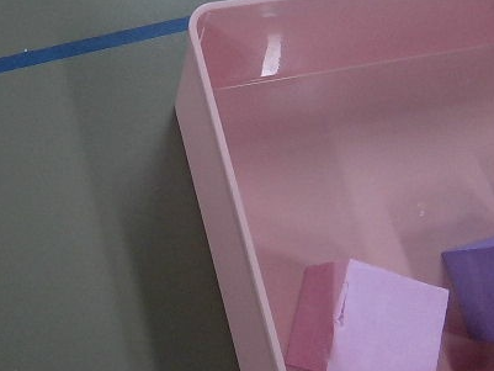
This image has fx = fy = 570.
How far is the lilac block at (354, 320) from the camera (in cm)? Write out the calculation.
True size ≈ 8.1 cm
Opposite edges: (298, 306), (438, 343)
Size in pixels = √((438 − 298)² + (343 − 306)²) = 145 px
Distance = focal length × true size / size in pixels = 570 × 8.1 / 145 = 31.8 cm
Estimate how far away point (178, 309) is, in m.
0.356
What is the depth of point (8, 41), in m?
0.376
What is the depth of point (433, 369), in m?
0.319
